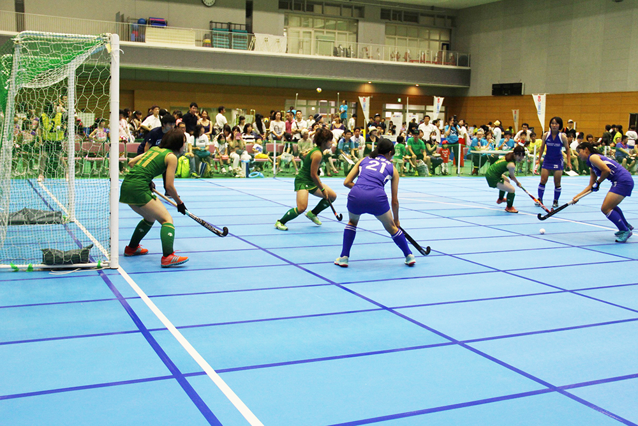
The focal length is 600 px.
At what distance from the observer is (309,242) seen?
844 centimetres

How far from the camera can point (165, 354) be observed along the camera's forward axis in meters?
4.14

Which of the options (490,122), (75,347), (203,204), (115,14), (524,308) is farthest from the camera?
(490,122)

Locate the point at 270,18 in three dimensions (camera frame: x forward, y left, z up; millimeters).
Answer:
(34406, 2768, 11182)

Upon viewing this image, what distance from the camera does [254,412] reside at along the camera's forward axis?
3.33m

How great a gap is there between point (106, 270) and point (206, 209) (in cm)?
476

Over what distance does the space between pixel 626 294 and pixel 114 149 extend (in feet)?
17.7

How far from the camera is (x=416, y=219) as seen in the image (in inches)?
423

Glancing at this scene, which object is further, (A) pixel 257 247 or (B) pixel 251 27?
(B) pixel 251 27

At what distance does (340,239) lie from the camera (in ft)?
28.6

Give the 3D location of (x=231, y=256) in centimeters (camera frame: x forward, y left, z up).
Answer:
(740, 108, -54)

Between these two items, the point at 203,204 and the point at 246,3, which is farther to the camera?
the point at 246,3

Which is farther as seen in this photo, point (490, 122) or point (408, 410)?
point (490, 122)

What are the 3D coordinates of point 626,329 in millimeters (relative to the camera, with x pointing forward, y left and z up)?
(4875, -2501, -951)

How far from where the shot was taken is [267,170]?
20.3 m

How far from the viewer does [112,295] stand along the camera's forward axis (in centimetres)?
554

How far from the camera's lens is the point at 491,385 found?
378 centimetres

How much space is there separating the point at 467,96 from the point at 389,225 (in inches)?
1365

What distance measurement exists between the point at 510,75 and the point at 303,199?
30985 millimetres

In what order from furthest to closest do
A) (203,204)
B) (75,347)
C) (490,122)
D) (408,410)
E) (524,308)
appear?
(490,122), (203,204), (524,308), (75,347), (408,410)

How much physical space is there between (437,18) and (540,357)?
3819 centimetres

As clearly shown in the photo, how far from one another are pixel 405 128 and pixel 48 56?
2660 cm

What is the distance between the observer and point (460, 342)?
4.55 metres
